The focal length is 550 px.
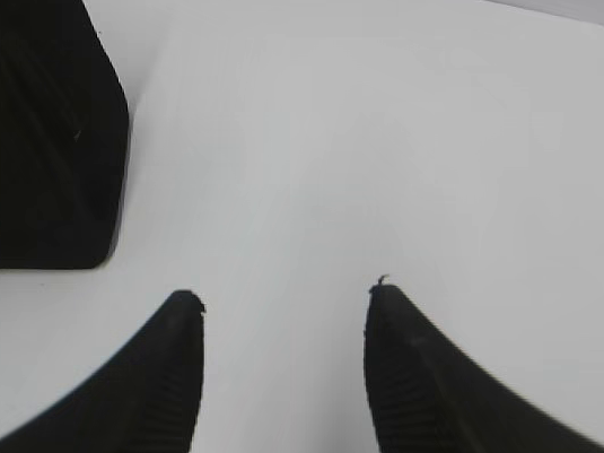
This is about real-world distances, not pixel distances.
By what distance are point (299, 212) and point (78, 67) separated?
0.199m

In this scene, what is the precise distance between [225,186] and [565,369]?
0.301 m

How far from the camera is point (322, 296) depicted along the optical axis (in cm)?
43.2

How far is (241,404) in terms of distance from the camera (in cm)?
39.2

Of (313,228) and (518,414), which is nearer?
(518,414)

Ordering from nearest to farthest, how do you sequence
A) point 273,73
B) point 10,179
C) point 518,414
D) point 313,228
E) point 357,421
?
point 518,414, point 10,179, point 357,421, point 313,228, point 273,73

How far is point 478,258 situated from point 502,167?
0.096 metres

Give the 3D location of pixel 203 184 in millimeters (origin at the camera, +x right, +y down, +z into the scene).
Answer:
(-83, -35, 465)

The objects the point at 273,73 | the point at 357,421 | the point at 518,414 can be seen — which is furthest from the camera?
the point at 273,73

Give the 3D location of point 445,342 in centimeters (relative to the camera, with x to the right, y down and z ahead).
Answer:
(2.5, 2.0, 9.6)

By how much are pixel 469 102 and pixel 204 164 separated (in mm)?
257

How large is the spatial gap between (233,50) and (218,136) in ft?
0.331

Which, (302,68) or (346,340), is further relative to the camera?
(302,68)

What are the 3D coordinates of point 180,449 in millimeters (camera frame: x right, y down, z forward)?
(-22, 40, 99)

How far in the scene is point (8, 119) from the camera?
29.4cm

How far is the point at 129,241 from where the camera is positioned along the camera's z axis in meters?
0.438

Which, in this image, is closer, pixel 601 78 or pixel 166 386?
pixel 166 386

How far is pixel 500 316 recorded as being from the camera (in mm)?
439

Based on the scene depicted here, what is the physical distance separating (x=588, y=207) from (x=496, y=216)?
8.5 centimetres

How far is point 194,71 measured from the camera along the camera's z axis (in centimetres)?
51.7

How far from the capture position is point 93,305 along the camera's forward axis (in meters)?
0.413

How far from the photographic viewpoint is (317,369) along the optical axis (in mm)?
408

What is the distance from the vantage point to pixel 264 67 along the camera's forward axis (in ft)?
1.730
